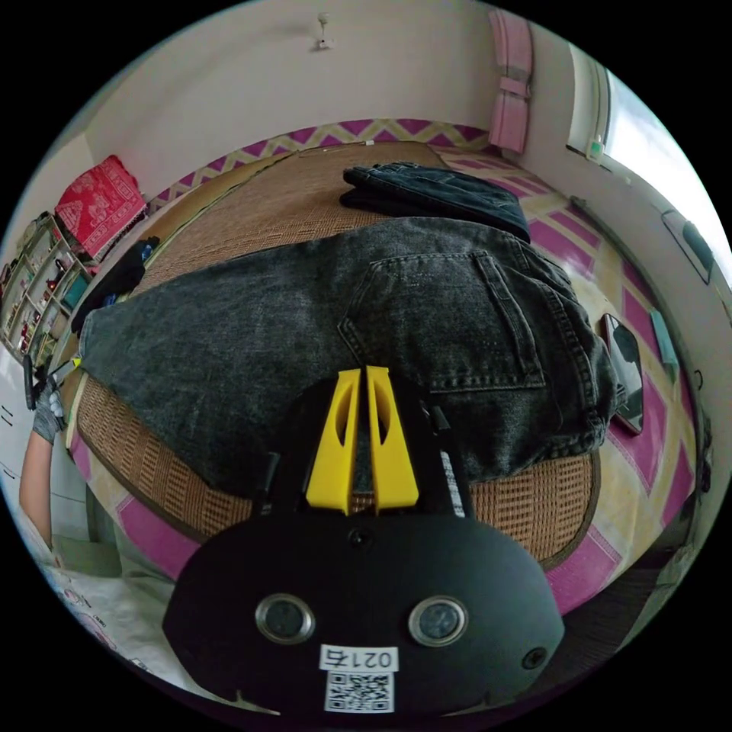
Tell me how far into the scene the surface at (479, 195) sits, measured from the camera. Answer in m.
0.362 meters
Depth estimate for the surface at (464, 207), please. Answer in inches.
12.0 inches
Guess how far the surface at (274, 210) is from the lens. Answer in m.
0.515 meters
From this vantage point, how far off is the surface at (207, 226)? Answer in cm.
55.7 centimeters
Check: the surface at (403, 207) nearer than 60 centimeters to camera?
yes
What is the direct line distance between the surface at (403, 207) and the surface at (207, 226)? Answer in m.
0.720 meters
